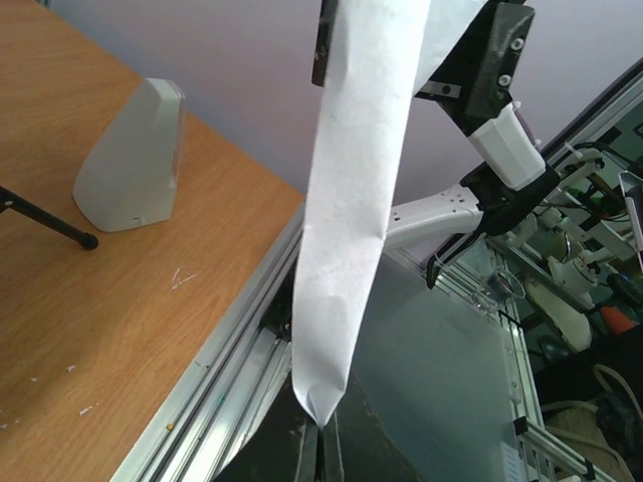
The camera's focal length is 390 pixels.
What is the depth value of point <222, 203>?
67.9 centimeters.
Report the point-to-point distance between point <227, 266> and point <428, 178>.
45.5 centimeters.
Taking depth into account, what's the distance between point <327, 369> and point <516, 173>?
49.8 centimeters.
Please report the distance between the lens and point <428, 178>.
80.9 centimeters.
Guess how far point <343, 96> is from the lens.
7.2 centimeters.
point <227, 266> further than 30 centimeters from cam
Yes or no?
Yes.
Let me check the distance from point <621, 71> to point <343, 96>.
78.1 centimeters.
